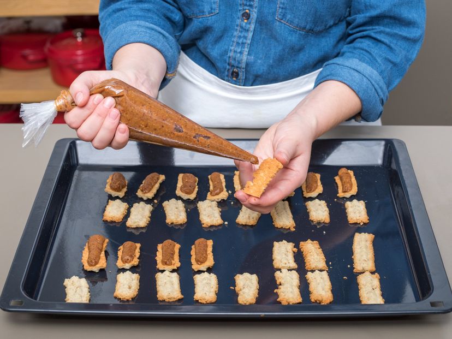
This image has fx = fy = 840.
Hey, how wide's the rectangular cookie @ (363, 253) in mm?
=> To grasp the rectangular cookie @ (363, 253), the gripper must open about 25mm.
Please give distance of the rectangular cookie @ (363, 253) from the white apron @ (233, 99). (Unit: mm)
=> The distance separating the rectangular cookie @ (363, 253) and the white apron @ (233, 99) is roughly 335mm.
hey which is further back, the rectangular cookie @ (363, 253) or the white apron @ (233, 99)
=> In terms of distance to the camera, between the rectangular cookie @ (363, 253) and the white apron @ (233, 99) the larger belongs to the white apron.
